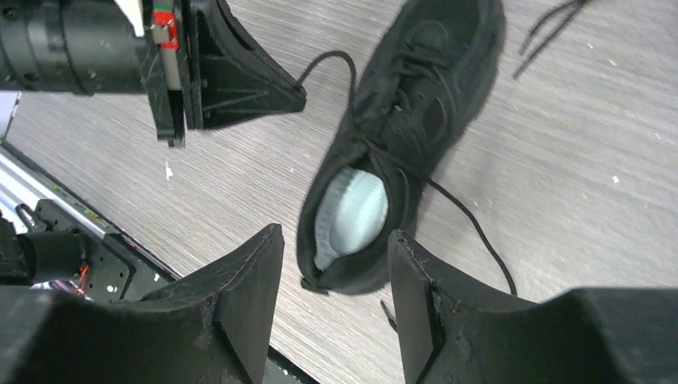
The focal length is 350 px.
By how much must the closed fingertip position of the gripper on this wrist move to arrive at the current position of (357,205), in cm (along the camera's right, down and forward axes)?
(1.5, -0.8, 10.5)

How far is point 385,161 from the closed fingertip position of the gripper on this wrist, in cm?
9.0

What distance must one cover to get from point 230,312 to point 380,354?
0.285 meters

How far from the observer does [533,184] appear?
0.284 meters

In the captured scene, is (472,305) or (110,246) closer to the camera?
(472,305)

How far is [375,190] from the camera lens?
0.250 metres

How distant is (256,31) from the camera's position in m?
0.380

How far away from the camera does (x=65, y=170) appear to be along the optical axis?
482 millimetres

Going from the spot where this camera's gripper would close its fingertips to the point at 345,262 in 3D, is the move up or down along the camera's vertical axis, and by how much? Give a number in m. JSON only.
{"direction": "down", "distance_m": 0.028}

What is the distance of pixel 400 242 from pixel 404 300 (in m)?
0.023

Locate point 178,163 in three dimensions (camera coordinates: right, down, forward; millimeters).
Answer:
(-194, -35, 412)

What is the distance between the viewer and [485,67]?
0.257 metres

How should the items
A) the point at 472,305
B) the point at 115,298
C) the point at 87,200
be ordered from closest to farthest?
the point at 472,305, the point at 115,298, the point at 87,200

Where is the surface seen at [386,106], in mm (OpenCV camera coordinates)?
(31, -60, 239)

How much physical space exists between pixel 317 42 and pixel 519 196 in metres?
0.244

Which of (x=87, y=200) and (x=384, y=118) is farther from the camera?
(x=87, y=200)

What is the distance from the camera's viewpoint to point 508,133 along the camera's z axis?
292 millimetres

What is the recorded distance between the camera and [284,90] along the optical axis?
0.799 feet

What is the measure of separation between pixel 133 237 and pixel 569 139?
484 mm

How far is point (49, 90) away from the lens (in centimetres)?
18.0

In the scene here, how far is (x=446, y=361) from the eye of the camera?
0.066 meters

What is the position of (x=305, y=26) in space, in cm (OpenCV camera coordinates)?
(-3.7, -17.4, 35.9)

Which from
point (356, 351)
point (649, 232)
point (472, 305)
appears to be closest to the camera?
point (472, 305)

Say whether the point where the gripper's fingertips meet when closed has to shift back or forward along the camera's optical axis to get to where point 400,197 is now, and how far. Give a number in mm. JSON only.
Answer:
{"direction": "forward", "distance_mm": 81}

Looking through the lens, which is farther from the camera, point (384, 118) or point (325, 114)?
point (325, 114)

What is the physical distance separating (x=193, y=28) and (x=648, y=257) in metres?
0.341
